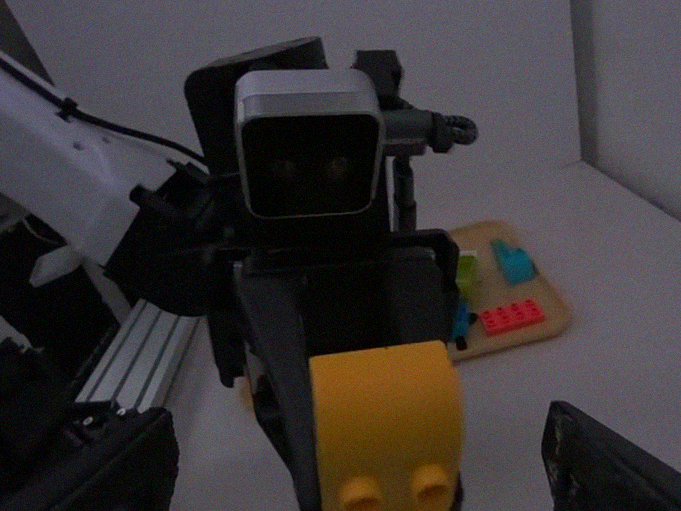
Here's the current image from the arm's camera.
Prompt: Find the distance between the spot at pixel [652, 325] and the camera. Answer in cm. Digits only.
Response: 44.7

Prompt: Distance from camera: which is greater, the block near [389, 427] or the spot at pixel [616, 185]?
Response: spot at pixel [616, 185]

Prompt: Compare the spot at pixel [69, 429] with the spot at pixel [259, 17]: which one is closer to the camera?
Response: spot at pixel [69, 429]

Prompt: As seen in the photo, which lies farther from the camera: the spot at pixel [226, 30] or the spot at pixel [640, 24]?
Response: spot at pixel [226, 30]

